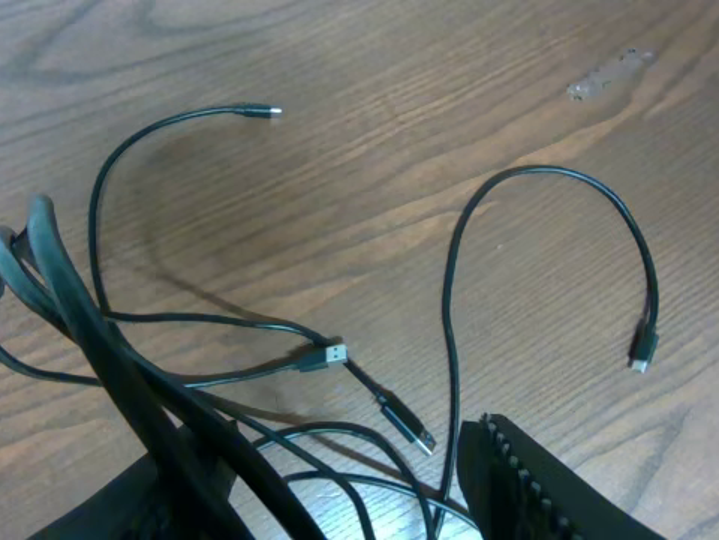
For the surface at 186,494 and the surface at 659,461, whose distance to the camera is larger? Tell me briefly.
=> That's the surface at 659,461.
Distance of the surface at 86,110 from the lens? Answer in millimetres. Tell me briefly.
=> Approximately 332 mm.
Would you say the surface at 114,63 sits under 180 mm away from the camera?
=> No
